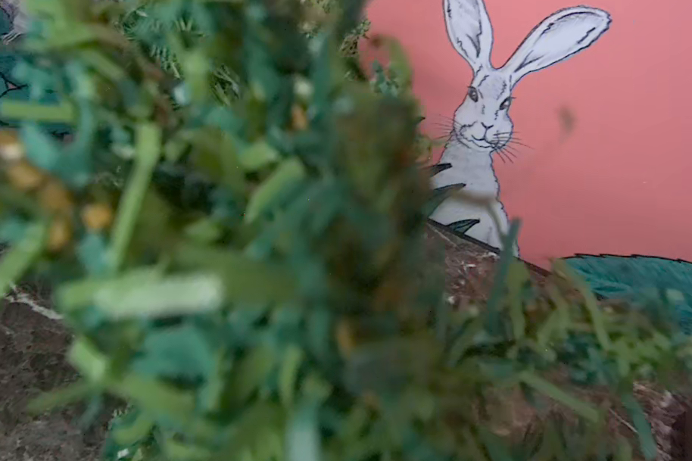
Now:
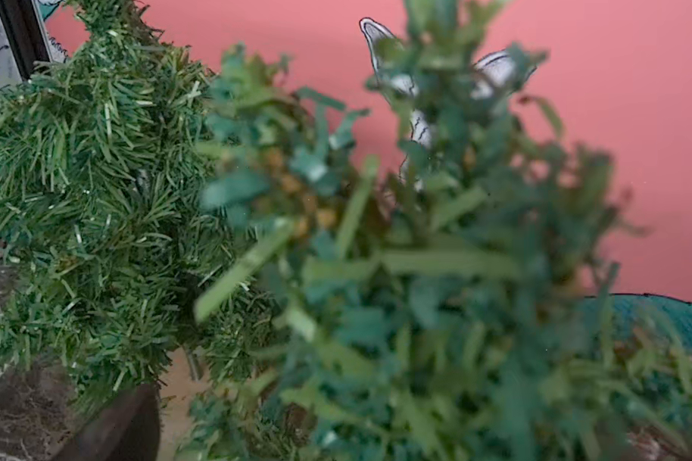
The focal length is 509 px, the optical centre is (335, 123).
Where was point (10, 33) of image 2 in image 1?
out of view
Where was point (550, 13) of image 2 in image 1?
out of view
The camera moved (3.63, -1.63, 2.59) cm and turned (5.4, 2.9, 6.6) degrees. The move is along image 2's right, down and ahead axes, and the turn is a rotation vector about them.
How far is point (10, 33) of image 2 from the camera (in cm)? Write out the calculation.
Same point in image 1: out of view, so can't triangulate
Estimated depth ≈ 65.0 cm
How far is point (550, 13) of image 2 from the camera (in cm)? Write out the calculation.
Same point in image 1: out of view, so can't triangulate
Estimated depth ≈ 43.2 cm
